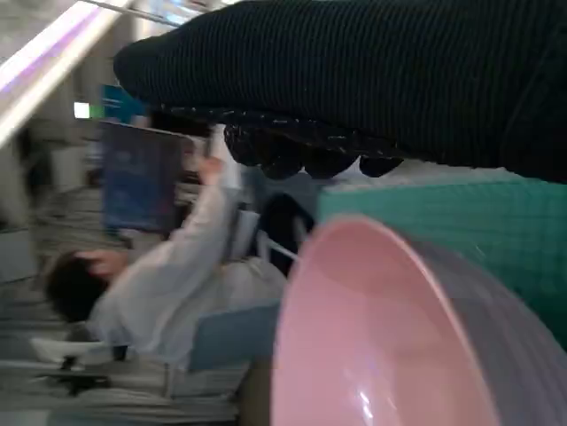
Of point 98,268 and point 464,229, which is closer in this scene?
point 464,229

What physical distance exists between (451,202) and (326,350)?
0.170 metres

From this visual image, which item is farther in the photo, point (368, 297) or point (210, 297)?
point (210, 297)

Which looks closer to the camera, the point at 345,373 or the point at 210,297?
the point at 345,373

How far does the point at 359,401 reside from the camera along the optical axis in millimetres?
226

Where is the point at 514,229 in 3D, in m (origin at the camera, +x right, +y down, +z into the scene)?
(0.165, 0.013, 0.253)

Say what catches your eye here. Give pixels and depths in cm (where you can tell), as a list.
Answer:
- bowl (381, 337): 21.6 cm
- glove (372, 80)

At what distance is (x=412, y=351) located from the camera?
0.200 metres

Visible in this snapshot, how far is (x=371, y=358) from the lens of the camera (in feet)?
0.734

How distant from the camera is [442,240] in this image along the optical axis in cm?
31.8

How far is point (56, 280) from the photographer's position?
1.065 meters

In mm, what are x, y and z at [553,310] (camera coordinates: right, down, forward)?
(171, 62, 225)

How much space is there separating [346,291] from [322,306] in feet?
0.073

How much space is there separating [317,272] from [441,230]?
0.158 meters

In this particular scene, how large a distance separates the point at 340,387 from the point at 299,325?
4.8 centimetres

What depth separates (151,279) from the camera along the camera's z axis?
99.2 centimetres

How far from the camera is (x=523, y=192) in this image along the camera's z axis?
0.247 metres

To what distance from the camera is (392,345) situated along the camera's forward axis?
21.1cm
